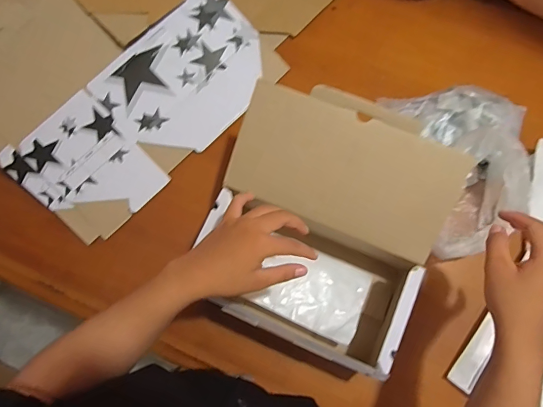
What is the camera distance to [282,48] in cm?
65.9

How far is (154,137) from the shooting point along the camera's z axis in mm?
622

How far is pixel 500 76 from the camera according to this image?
2.174 ft

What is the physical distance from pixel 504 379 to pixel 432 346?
0.700ft

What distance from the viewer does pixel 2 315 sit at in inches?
54.40

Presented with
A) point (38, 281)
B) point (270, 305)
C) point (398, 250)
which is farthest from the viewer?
point (38, 281)

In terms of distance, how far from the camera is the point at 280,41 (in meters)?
0.660

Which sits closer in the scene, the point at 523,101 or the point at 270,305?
the point at 270,305

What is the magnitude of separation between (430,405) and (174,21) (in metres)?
0.704

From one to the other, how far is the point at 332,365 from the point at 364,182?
0.274 meters

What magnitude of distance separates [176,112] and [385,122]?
34.6 cm

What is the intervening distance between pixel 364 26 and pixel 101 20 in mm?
445

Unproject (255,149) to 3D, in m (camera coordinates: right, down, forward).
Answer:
(-0.021, -0.068, 0.474)

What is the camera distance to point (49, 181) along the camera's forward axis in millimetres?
598

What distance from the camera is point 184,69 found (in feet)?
2.061

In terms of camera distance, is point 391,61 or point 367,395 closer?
point 367,395

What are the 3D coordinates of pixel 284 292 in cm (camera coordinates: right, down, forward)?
(1.8, 12.7, 53.4)

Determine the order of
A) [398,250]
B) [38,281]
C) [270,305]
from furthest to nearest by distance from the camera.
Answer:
1. [38,281]
2. [270,305]
3. [398,250]

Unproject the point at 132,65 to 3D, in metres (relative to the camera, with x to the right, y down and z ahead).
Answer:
(-0.228, -0.227, 0.614)

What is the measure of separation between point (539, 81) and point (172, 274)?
2.257 ft

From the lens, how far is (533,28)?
2.250 ft

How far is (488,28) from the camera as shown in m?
0.684
